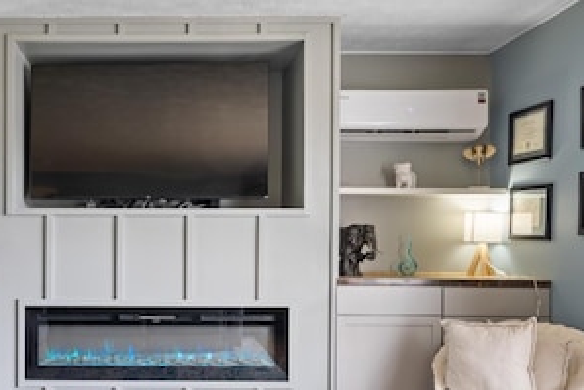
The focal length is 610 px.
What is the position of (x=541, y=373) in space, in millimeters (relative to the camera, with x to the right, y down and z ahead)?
(1212, 908, 3327)

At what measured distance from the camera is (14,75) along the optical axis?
3.32 m

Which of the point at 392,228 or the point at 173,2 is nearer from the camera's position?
the point at 173,2

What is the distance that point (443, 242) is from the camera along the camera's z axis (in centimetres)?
439

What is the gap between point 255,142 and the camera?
3.67 m

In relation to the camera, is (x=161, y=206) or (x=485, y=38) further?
(x=485, y=38)

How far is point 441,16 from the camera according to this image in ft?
12.5

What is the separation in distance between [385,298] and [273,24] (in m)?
1.70

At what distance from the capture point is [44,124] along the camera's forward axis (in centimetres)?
342

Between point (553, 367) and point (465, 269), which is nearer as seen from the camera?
point (553, 367)

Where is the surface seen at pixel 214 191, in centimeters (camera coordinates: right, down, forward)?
(-47, -2, 360)

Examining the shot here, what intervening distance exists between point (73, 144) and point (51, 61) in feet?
1.95

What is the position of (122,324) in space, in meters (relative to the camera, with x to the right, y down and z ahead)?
(-0.98, 0.75, 3.36)

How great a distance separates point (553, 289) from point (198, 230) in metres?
2.03

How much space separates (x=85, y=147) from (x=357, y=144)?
186cm

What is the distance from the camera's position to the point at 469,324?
3.43 m

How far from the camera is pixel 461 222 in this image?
4.42 m

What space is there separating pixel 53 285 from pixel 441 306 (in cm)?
224

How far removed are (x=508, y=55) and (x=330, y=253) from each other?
71.1 inches

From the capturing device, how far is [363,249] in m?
3.89

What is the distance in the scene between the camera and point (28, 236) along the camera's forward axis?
324cm
